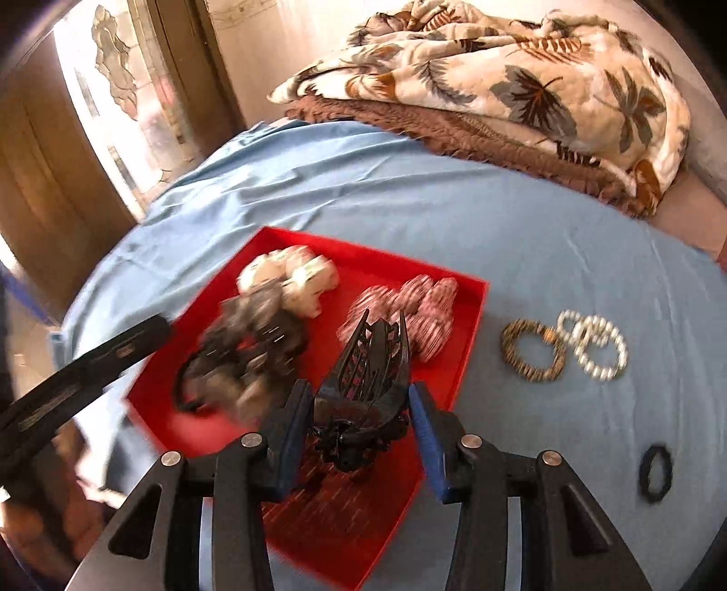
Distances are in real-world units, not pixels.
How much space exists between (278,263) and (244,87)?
1089 mm

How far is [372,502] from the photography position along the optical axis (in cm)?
13.3

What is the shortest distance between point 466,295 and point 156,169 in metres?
1.06

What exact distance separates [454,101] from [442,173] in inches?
5.50

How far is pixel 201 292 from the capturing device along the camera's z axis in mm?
237

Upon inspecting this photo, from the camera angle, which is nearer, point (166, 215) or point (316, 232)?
point (316, 232)

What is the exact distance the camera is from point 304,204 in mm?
354

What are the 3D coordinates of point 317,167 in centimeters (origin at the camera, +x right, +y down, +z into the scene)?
(-6.8, -24.7, 42.1)

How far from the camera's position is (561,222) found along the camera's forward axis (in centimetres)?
28.7

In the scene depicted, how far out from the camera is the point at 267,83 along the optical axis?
0.77 meters

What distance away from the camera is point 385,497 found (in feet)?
0.45

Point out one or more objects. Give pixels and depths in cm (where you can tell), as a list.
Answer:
- blue bedspread [409, 204]: 33.1 cm
- pearl bracelet [595, 345]
- red tray [473, 318]
- black ring tie [654, 473]
- bronze bracelet [531, 350]

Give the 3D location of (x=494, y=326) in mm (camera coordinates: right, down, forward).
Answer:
(117, 11, 221)

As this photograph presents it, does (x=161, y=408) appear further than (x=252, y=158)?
No

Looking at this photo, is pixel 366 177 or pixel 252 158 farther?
pixel 252 158

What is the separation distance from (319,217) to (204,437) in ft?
0.91

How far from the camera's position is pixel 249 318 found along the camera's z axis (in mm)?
188

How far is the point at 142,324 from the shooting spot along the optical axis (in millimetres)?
125
